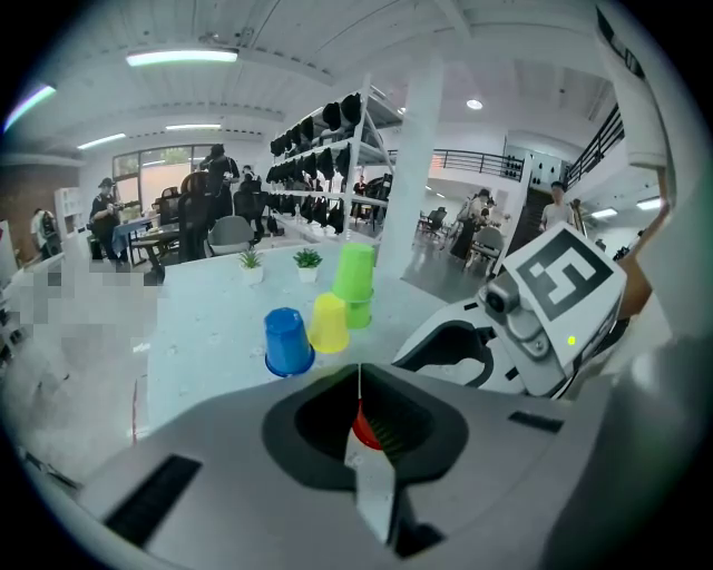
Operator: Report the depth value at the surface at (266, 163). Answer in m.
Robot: 3.94
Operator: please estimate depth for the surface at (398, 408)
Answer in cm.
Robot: 7
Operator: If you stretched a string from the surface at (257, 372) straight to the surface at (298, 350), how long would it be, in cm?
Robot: 7
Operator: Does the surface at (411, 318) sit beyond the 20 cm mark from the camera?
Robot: yes
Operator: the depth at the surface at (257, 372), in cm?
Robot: 20
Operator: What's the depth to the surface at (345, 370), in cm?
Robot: 10
